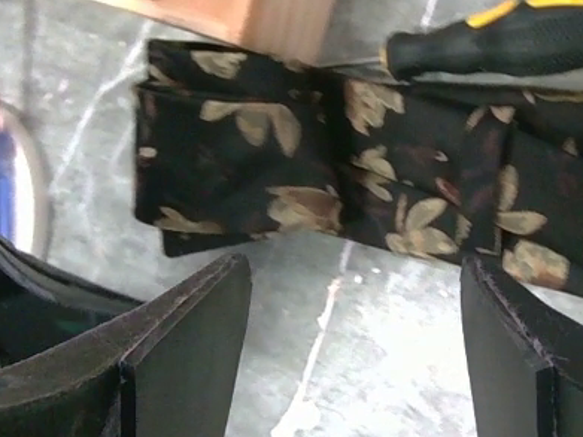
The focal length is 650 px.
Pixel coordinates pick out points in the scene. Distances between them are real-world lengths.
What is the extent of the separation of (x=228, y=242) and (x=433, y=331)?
0.083 m

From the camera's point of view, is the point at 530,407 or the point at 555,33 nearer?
the point at 530,407

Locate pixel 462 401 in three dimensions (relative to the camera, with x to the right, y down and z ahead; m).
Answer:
(0.063, 0.067, 0.233)

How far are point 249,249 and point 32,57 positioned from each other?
180 mm

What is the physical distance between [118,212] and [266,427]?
129mm

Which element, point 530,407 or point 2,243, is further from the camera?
point 2,243

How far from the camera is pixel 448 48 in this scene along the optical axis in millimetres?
208

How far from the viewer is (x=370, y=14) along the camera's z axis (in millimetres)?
246

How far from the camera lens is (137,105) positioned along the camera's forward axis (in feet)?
0.789

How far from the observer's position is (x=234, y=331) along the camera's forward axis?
139 millimetres

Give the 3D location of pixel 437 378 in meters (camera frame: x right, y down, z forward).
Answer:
(0.055, 0.059, 0.239)

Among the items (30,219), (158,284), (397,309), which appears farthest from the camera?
(30,219)

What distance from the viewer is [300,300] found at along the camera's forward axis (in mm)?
274

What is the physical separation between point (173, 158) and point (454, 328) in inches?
4.64

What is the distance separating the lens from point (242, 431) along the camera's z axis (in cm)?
29.7

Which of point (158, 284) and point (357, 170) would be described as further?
point (158, 284)

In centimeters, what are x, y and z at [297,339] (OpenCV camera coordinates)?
(0.3, 5.0, 27.6)

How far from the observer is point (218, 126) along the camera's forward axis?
224 millimetres

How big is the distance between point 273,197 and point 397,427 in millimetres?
101

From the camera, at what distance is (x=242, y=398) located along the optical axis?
29.6 cm

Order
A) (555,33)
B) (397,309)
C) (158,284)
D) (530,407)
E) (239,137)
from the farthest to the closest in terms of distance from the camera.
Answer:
(158,284) → (397,309) → (239,137) → (555,33) → (530,407)

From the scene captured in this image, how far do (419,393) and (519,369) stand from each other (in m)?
0.167

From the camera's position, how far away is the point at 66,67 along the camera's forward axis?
35.5 centimetres
